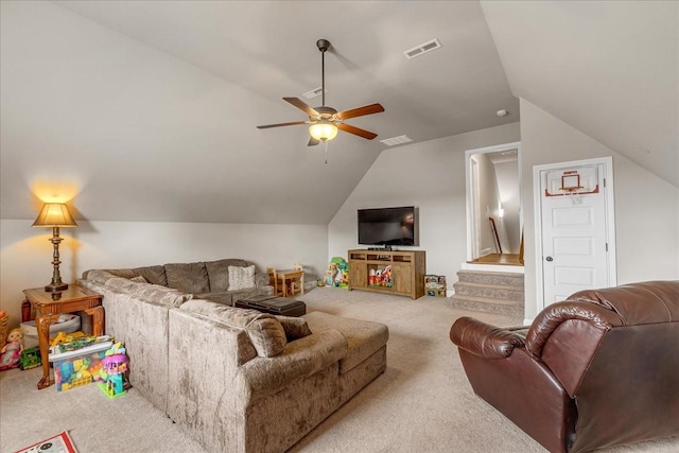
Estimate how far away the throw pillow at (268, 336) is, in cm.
168.9
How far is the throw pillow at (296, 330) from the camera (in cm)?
209.8
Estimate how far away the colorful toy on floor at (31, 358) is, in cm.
297.8
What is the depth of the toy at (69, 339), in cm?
285.0
